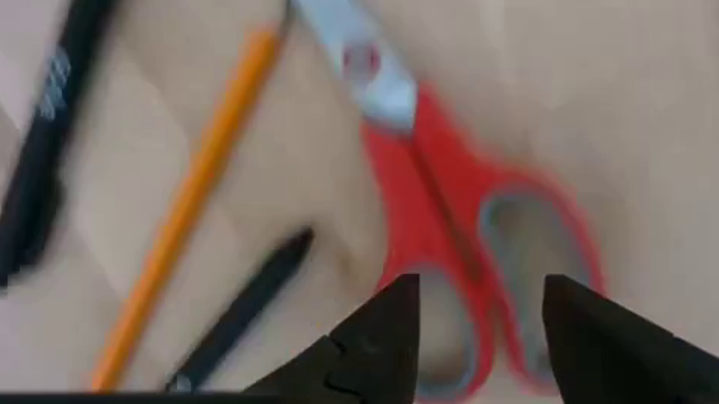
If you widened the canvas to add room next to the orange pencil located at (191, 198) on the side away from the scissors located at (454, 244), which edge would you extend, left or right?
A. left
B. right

A.

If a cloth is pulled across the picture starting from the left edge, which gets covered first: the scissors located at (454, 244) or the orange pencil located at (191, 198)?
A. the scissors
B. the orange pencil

B.

